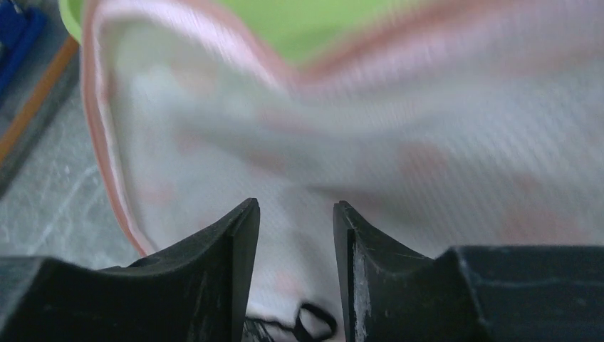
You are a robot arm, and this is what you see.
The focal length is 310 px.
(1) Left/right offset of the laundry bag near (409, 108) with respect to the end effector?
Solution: Right: 0.053 m
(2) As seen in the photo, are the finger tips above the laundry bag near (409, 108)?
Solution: No
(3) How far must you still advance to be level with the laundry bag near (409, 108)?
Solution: 0.031 m
